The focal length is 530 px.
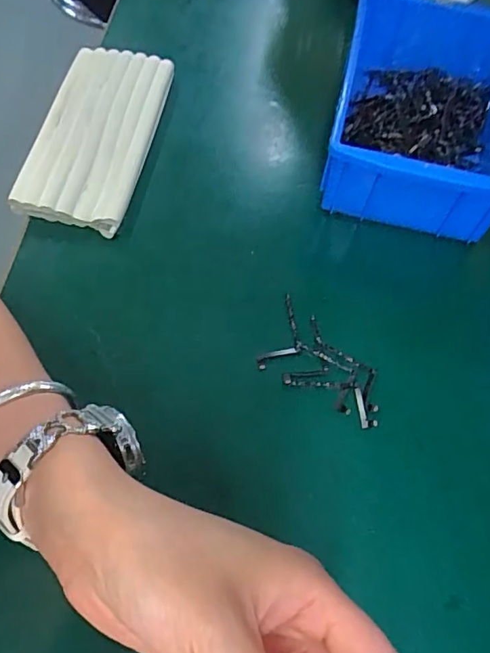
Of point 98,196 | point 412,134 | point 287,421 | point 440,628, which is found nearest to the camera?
point 440,628

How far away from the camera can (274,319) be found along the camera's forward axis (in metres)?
0.36

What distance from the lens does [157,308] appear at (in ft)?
1.21

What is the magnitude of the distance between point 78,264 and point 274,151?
187mm

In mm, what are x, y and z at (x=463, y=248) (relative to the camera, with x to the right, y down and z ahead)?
(167, -59, 419)

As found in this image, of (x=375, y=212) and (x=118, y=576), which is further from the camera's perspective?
(x=375, y=212)

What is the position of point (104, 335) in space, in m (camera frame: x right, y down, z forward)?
(-0.093, 0.007, 0.350)

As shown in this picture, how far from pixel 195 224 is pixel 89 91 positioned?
142 millimetres

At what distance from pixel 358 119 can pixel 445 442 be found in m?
0.27

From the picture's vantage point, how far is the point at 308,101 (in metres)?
0.48

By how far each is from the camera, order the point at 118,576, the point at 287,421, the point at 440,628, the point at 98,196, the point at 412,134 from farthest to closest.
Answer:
1. the point at 412,134
2. the point at 98,196
3. the point at 287,421
4. the point at 440,628
5. the point at 118,576

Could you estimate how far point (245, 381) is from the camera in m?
0.34

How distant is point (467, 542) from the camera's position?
29.5 cm

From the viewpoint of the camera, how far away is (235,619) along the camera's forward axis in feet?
0.55

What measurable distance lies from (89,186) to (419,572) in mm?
334

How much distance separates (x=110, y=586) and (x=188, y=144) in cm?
36.4

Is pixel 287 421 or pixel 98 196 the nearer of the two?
pixel 287 421

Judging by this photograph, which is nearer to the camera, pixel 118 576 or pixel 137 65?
pixel 118 576

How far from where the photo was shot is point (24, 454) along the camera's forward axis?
21.1cm

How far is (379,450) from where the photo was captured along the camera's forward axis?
0.32 metres

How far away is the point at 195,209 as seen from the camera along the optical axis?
414mm

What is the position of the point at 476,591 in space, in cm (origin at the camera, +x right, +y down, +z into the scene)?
(12.6, 14.5, 28.2)

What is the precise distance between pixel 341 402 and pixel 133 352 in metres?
0.14
